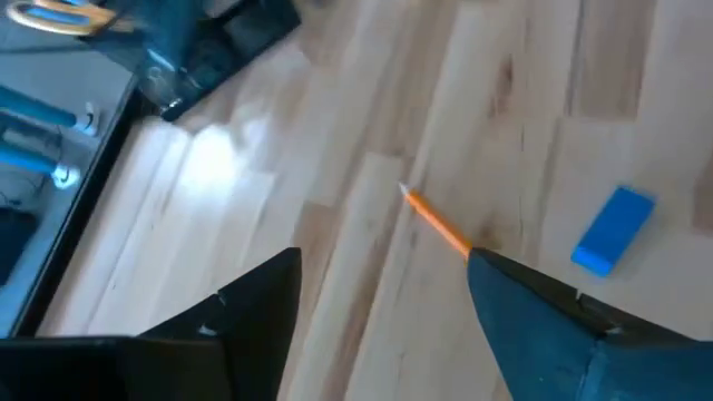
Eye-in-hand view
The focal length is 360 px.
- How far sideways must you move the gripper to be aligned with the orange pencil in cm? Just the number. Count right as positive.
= 5.2
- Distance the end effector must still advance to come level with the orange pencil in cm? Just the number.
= 12.7
